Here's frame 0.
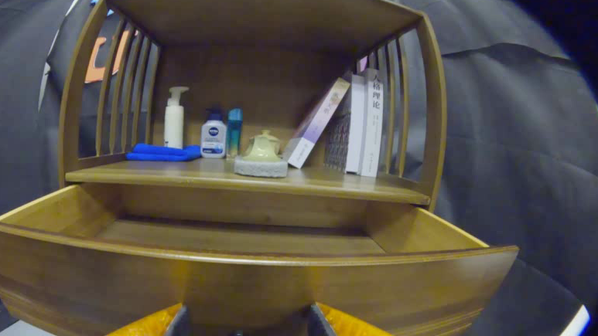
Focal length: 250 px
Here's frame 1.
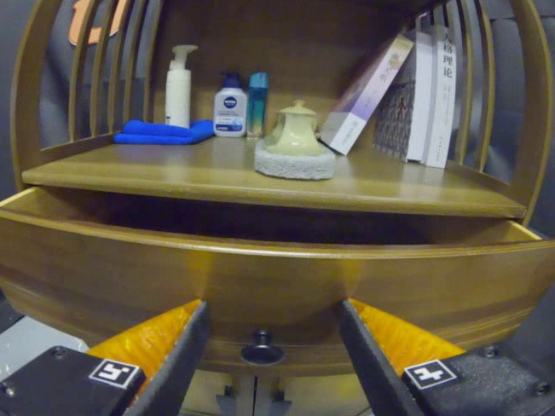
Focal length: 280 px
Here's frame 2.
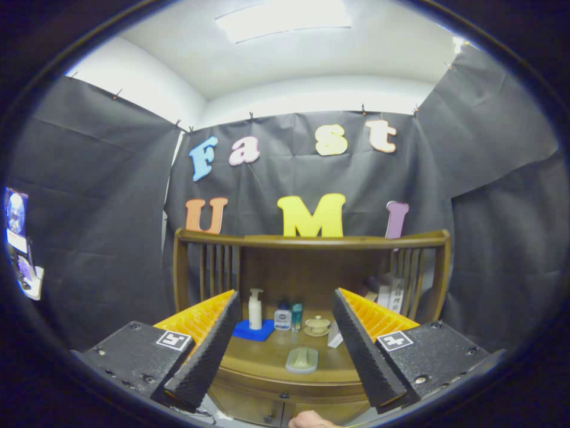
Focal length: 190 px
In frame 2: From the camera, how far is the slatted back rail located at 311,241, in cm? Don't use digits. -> twenty-nine centimetres
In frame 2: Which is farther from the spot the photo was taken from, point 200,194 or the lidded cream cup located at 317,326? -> point 200,194
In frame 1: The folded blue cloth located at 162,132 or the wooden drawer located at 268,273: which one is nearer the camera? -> the wooden drawer
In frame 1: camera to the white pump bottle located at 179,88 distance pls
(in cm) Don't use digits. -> forty-one centimetres
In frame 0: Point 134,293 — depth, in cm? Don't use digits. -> ten centimetres
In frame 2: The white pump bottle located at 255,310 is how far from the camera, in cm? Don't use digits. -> fifty-five centimetres
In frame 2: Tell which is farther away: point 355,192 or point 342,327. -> point 355,192
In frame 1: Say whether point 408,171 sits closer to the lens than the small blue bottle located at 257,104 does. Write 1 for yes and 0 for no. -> 1
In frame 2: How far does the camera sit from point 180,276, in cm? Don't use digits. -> thirty-six centimetres
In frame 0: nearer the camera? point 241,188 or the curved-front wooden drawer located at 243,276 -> the curved-front wooden drawer located at 243,276
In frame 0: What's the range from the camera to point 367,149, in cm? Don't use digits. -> fifty-one centimetres
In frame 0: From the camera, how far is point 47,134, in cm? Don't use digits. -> sixty-six centimetres
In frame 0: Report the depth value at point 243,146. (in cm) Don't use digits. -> sixty-three centimetres
